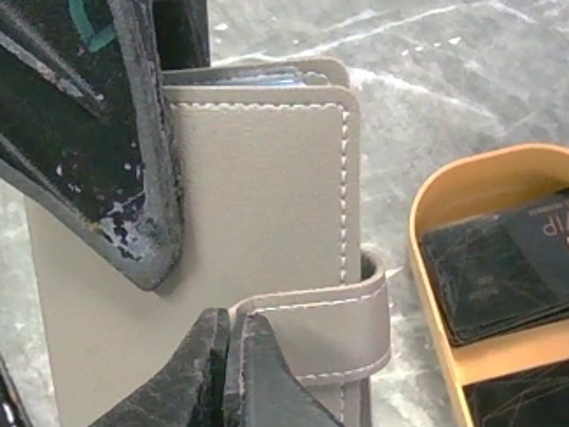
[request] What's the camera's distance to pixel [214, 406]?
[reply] 10.3cm
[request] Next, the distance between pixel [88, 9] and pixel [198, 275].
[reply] 5.7cm
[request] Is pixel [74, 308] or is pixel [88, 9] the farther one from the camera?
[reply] pixel [74, 308]
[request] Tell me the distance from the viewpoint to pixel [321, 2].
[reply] 48.3cm
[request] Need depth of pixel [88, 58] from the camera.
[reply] 14.7cm
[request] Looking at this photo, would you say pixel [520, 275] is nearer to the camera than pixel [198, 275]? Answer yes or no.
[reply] no
